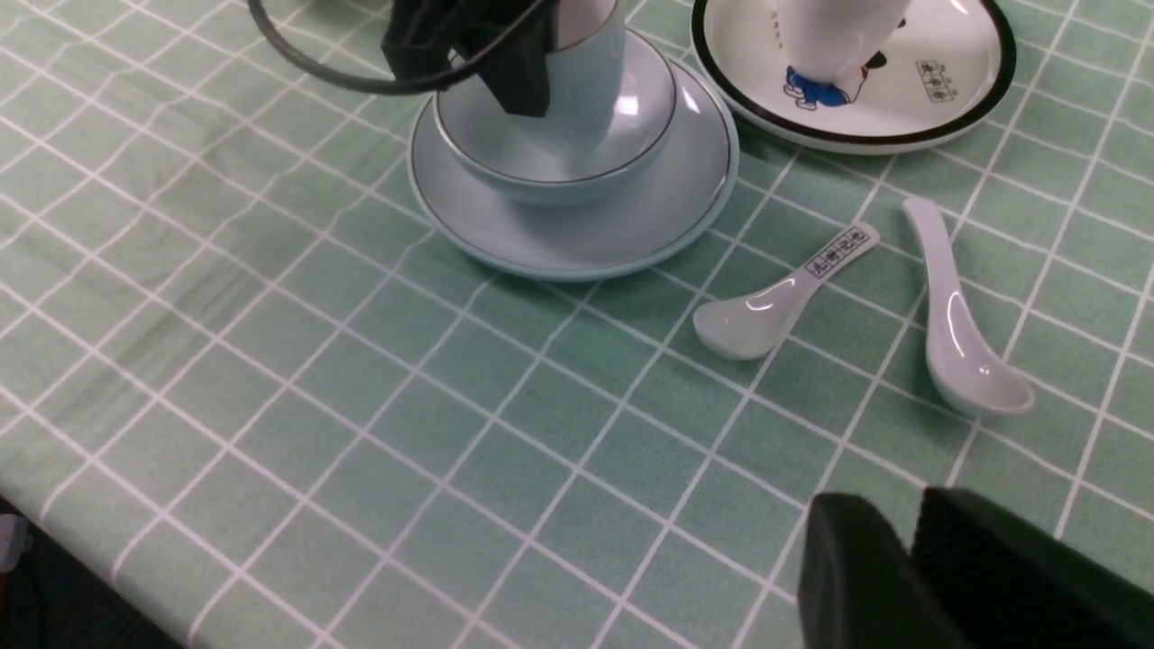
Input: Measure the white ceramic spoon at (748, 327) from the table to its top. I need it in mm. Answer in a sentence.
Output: I'd say 24 mm.
